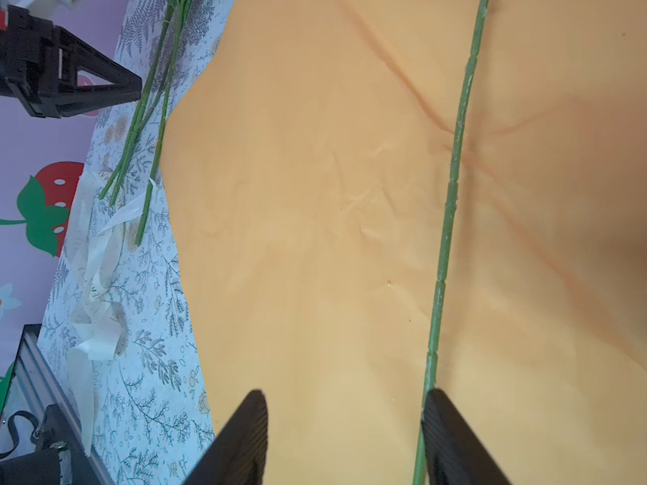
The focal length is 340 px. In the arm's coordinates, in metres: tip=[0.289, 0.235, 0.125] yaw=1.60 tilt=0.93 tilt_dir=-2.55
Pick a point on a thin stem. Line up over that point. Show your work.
Thin stem: at (438, 292)
Where the gripper would land: (462, 366)
Offset right in the picture ≈ -0.008 m
Offset up in the picture ≈ 0.036 m
Picture right, in the arm's axes = (cos(yaw), sin(yaw)) = (cos(1.60), sin(1.60)) = (-0.029, 1.000)
Picture up, in the arm's axes = (-sin(yaw), cos(yaw)) = (-1.000, -0.029)
Move = offset right · picture right + offset up · picture up = -0.008 · (-0.029, 1.000) + 0.036 · (-1.000, -0.029) = (-0.036, -0.009) m
Goal = tip + move = (0.289, 0.235) + (-0.036, -0.009) = (0.253, 0.226) m
Distance to move = √((-0.036)² + (-0.009)²) = 0.037 m
Lined up before moving (within 0.02 m)? 0.037 ≥ 0.02, so no
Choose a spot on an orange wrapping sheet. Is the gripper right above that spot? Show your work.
Orange wrapping sheet: at (642, 341)
Where the gripper would land: (462, 366)
Offset right in the picture ≈ 0.077 m
Offset up in the picture ≈ 0.014 m
Picture right, in the arm's axes = (cos(yaw), sin(yaw)) = (cos(1.60), sin(1.60)) = (-0.029, 1.000)
Picture up, in the arm's axes = (-sin(yaw), cos(yaw)) = (-1.000, -0.029)
Move = offset right · picture right + offset up · picture up = 0.077 · (-0.029, 1.000) + 0.014 · (-1.000, -0.029) = (-0.016, 0.077) m
Goal = tip + move = (0.289, 0.235) + (-0.016, 0.077) = (0.273, 0.312) m
Distance to move = √((-0.016)² + 0.077²) = 0.079 m
Lined up (within 0.02 m)? 0.079 ≥ 0.02, so no
